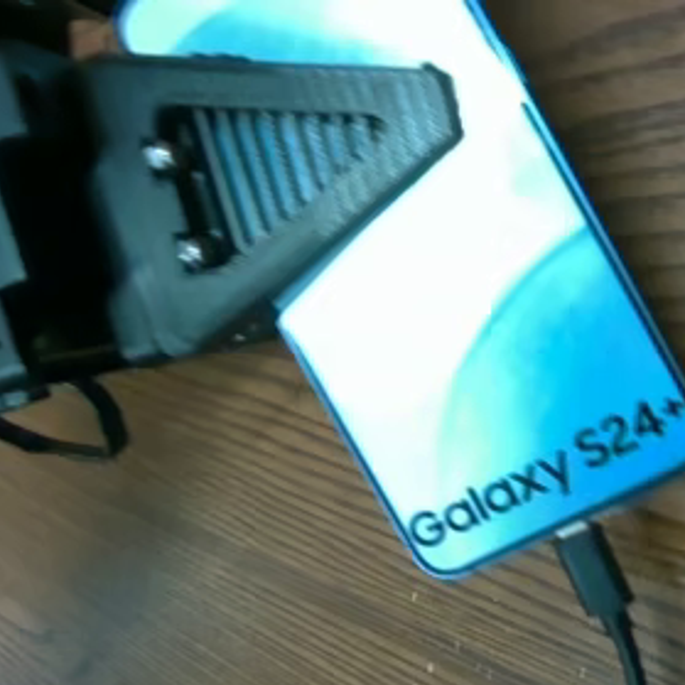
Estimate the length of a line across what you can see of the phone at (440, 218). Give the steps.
Real size ≈ 7.2 cm
Edges: (282, 305), (560, 153)
Apparent size = √((560 − 282)² + (305 − 153)²) = 317 px
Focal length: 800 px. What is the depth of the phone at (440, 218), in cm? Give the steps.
Depth = focal length × real size ÷ apparent size = 800 × 7.2 ÷ 317 = 18.2 cm
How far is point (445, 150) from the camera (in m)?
0.173
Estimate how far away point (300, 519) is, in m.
0.280
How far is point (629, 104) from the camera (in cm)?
19.2
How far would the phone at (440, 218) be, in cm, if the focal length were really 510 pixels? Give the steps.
Depth = focal length × real size ÷ apparent size = 510 × 7.2 ÷ 317 = 11.6 cm
